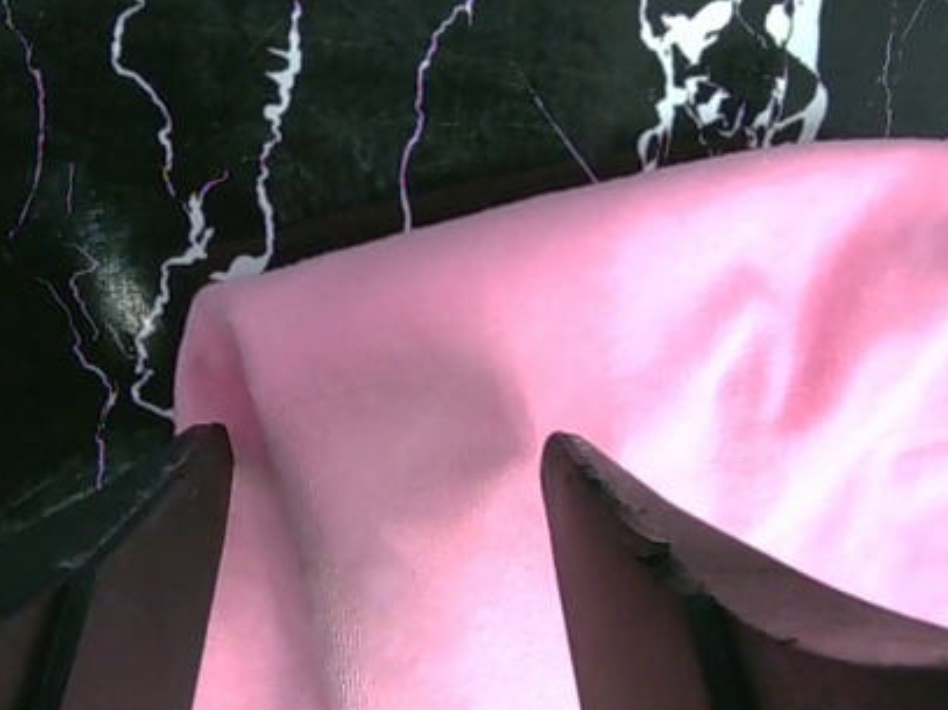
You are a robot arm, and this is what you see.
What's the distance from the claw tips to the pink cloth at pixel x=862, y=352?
10.8 centimeters, roughly.

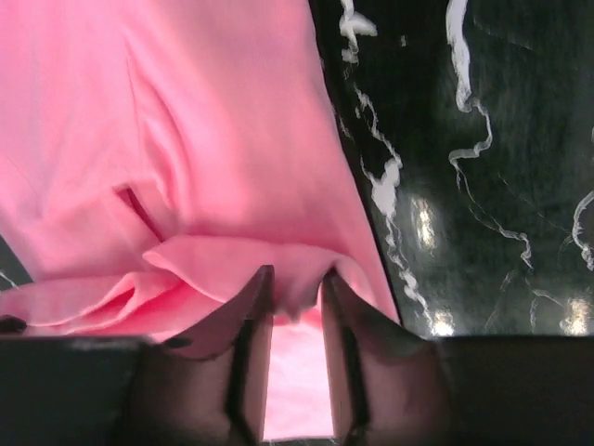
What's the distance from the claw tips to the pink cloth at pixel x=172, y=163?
8.0 centimeters, roughly.

